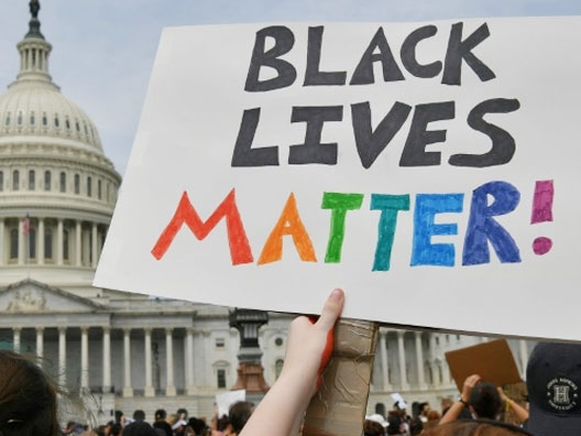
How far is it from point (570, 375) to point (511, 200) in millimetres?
880

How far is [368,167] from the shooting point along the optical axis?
361 centimetres

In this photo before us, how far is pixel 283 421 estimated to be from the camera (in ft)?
10.0

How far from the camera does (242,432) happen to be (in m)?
3.02

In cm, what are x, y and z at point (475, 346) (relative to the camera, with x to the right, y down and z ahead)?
(171, 119, 888)

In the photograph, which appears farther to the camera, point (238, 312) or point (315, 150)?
point (238, 312)

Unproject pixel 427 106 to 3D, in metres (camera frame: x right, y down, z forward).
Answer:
(0.52, -0.42, 3.64)

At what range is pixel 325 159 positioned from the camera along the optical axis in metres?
3.67

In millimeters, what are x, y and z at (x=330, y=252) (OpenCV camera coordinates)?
(148, 128, 3524)

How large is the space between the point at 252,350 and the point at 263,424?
27.9 m

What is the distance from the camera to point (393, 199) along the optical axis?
357cm

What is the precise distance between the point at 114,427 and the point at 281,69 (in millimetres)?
12593

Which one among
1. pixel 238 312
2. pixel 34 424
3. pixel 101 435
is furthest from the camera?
pixel 238 312

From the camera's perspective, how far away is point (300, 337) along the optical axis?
3.33 m

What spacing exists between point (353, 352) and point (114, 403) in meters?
76.0

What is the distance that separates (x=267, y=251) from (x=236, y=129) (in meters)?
0.57

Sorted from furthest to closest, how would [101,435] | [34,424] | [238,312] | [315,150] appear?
[238,312] → [101,435] → [315,150] → [34,424]

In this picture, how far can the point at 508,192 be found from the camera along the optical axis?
3.42 m

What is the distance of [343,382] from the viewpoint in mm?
3295

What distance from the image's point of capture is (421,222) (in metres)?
3.48

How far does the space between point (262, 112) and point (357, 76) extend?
41 centimetres

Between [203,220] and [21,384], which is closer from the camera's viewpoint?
[21,384]

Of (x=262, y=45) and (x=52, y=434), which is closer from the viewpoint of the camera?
(x=52, y=434)
